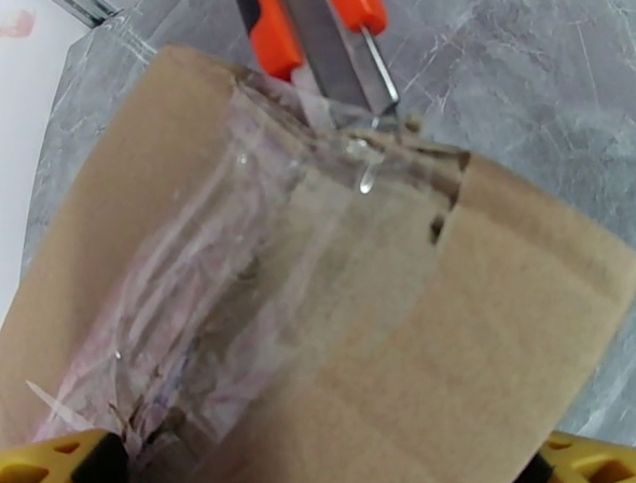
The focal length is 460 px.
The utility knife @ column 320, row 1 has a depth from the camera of 9.0 cm.
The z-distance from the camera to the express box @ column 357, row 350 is 6.9 cm.
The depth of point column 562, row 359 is 5.7 cm.
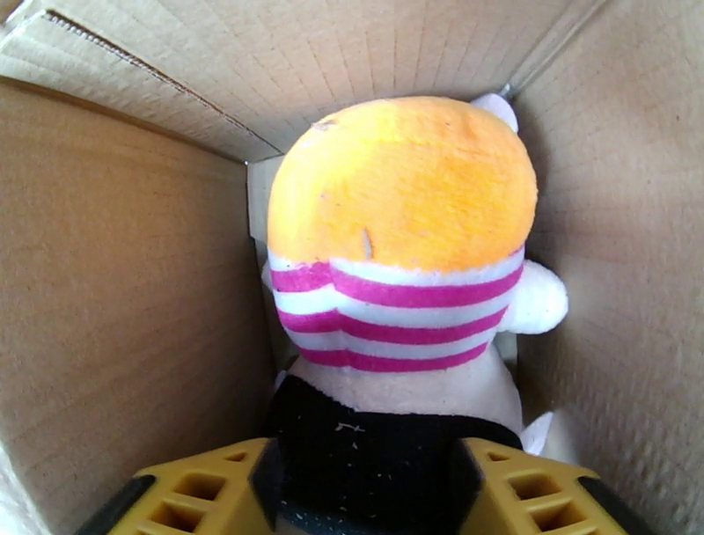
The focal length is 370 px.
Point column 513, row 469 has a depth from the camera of 6.8 cm.
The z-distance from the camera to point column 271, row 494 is 8.0 cm.
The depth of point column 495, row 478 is 6.6 cm.
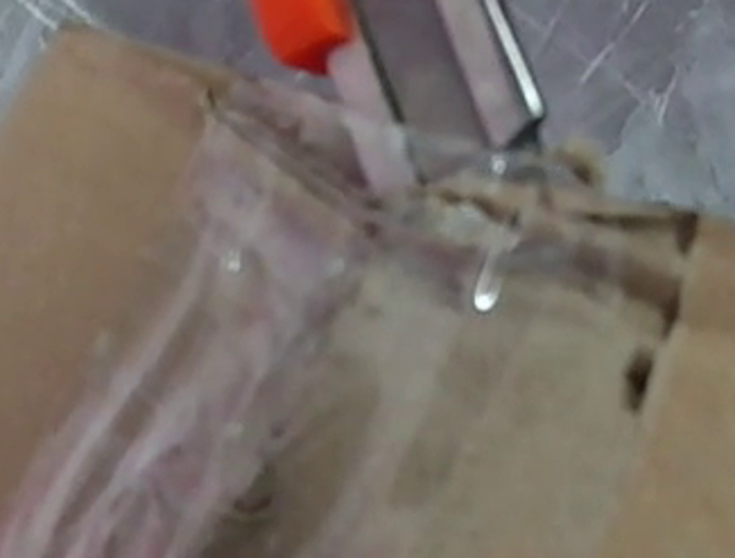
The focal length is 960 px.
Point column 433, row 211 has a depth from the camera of 8.1 cm.
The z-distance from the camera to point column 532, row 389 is 7.1 cm.
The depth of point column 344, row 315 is 8.0 cm.
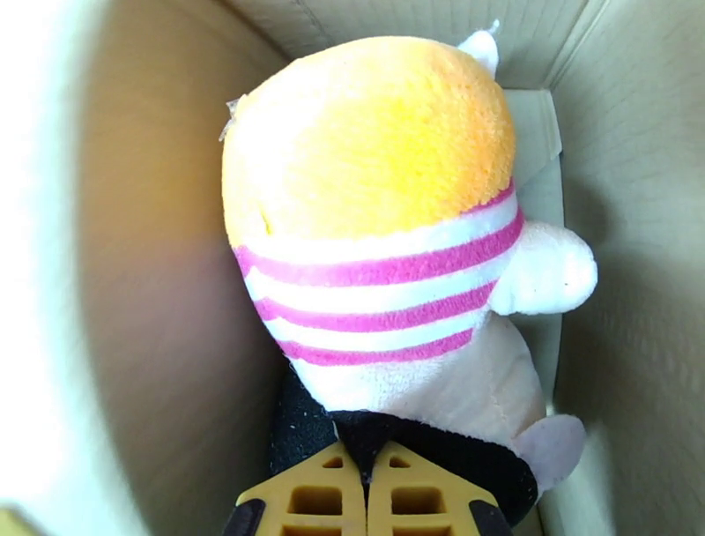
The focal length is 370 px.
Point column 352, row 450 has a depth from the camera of 7.7 cm.
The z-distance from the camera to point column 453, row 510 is 5.7 cm.
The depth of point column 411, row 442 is 8.3 cm.
